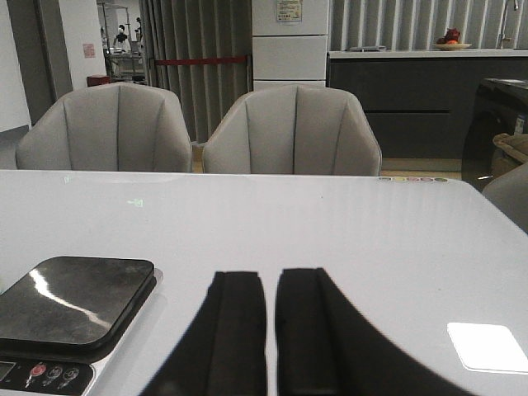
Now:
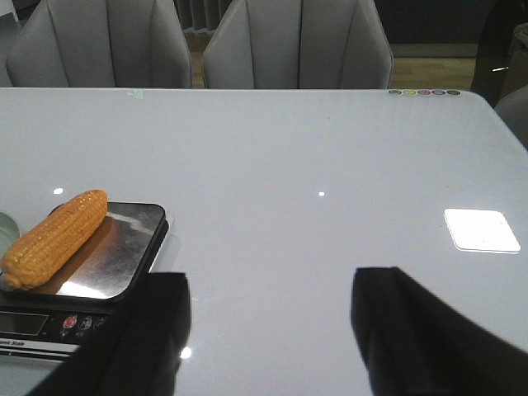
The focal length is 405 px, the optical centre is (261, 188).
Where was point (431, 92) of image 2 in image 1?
[420, 179]
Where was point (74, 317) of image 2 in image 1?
[43, 365]
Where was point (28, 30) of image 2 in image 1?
[41, 124]
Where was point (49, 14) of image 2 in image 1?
[63, 111]
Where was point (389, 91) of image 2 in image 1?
[379, 178]
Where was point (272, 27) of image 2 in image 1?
[269, 126]
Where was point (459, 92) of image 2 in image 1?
[446, 180]
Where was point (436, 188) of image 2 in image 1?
[431, 257]
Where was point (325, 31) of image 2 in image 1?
[317, 130]
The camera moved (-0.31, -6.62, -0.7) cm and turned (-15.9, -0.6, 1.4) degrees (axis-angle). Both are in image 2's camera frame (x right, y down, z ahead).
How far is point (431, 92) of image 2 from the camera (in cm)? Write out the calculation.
In image 1: (420, 179)
Lens distortion: small
Without the rotation = (420, 179) rotated by (15.9, 0.6, -1.4) degrees = (431, 58)
Parallax in y = 58 - 92 = -34 px
Pixels from centre = 58 - 188 = -130 px
Depth = (focal length * move down - pixels from centre * move ahead) / parallax = (405 * (-6.62) - (-130) * (-0.7)) / (-34) = (-2681.1 - 91) / (-34) = -2772.1 / (-34) = 81.5 cm
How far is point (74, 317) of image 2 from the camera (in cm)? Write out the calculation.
In image 1: (43, 365)
Lens distortion: small
Without the rotation = (43, 365) rotated by (15.9, 0.6, -1.4) degrees = (68, 247)
Parallax in y = 247 - 317 = -70 px
Pixels from centre = 247 - 188 = 59 px
Depth = (focal length * move down - pixels from centre * move ahead) / parallax = (405 * (-6.62) - 59 * (-0.7)) / (-70) = (-2681.1 - (-41.3)) / (-70) = -2639.8 / (-70) = 37.7 cm
